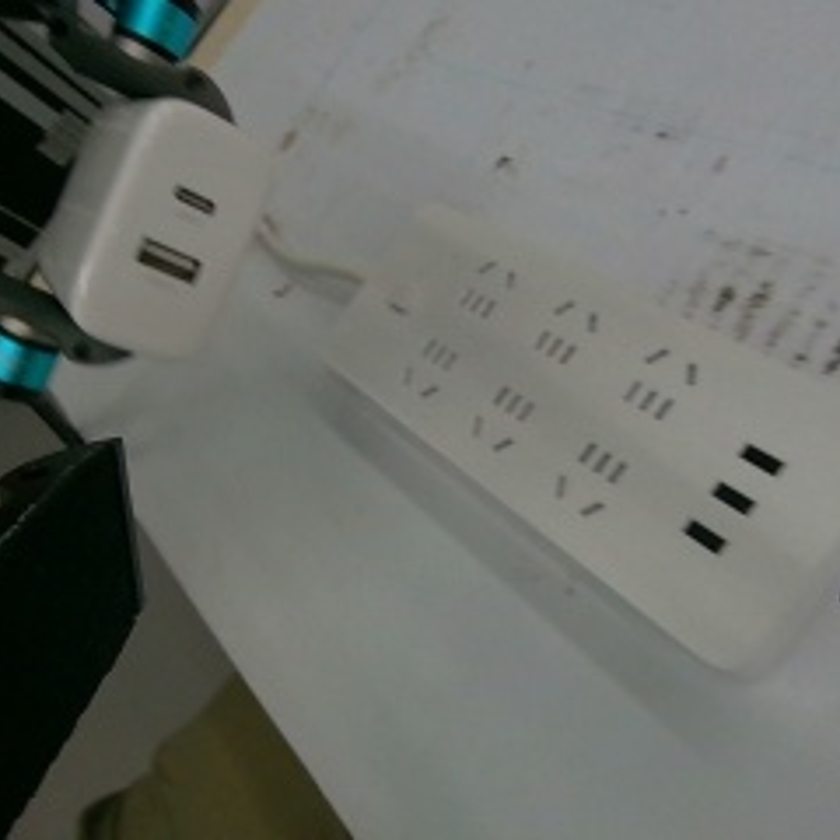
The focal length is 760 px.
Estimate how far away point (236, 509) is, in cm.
37.0
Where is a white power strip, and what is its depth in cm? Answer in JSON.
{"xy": [673, 453], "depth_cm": 23.3}
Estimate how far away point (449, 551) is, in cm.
29.6
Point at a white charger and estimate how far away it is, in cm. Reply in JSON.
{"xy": [145, 243], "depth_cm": 14.0}
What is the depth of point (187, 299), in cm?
14.6
